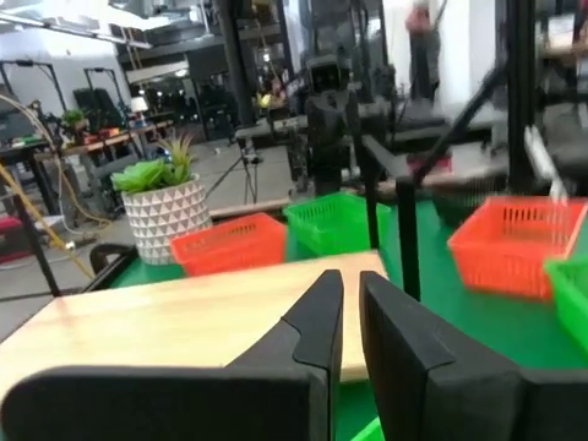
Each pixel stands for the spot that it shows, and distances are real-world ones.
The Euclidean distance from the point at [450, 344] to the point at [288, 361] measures 3 centimeters.
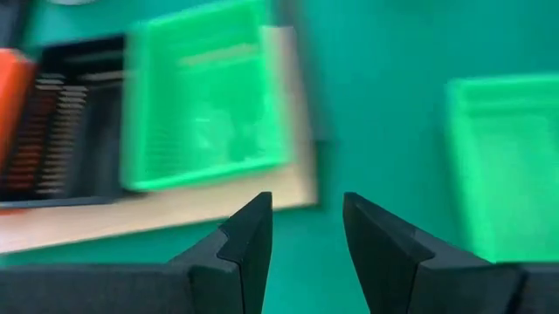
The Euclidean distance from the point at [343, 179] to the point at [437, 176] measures 9 centimeters.
